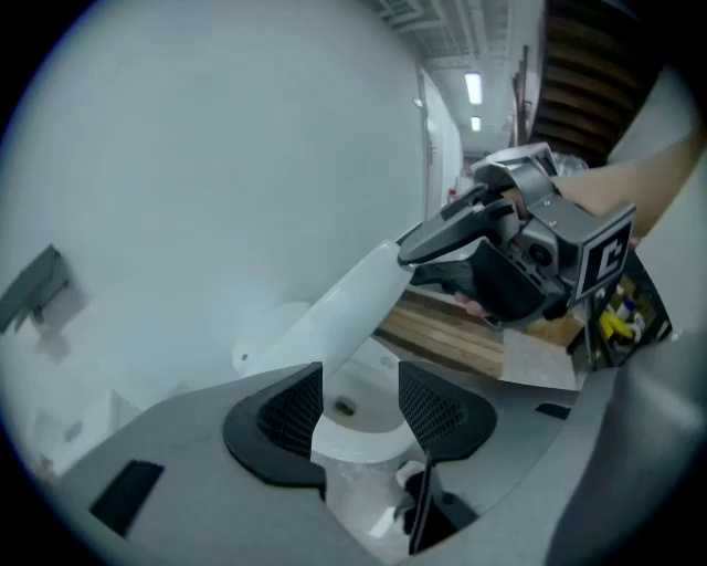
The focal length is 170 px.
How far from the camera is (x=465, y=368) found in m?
0.75

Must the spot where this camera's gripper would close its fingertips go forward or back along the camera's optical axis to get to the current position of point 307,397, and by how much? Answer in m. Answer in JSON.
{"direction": "back", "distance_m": 0.036}

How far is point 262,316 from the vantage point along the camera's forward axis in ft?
1.95

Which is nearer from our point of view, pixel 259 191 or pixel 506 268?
pixel 506 268

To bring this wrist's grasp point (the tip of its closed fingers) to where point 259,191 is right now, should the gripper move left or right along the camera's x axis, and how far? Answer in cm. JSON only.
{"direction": "left", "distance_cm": 34.5}

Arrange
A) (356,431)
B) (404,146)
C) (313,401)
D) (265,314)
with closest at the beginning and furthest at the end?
(313,401), (356,431), (265,314), (404,146)

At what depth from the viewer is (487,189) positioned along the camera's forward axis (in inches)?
4.33

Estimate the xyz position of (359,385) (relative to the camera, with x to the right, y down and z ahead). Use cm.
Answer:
(1.0, 42.0, 61.1)

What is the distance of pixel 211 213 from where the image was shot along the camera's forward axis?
383mm

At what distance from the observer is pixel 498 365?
2.317ft

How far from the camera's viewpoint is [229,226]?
439mm

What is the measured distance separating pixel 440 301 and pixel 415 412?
1.15 m

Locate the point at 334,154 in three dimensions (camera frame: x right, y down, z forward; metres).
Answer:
(-0.110, -0.611, 0.679)

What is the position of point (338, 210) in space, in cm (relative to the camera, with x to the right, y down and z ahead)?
(-9.6, -37.0, 82.1)

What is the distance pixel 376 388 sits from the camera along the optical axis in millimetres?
555

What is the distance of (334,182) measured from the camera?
74.1 centimetres

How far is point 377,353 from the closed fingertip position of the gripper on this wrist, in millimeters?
445

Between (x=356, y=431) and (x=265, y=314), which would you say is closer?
(x=356, y=431)

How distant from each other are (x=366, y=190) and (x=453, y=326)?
1.03 metres

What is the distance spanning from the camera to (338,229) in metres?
0.86

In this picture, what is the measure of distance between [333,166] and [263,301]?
68.8cm

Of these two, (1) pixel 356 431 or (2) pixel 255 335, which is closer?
(1) pixel 356 431

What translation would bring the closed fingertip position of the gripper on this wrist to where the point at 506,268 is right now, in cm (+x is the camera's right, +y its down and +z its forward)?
(11.5, -6.5, 0.0)

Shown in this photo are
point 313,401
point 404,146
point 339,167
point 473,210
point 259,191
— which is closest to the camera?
point 313,401

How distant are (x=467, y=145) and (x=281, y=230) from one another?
6.02m

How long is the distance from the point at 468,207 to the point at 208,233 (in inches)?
24.01

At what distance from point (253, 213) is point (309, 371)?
0.60m
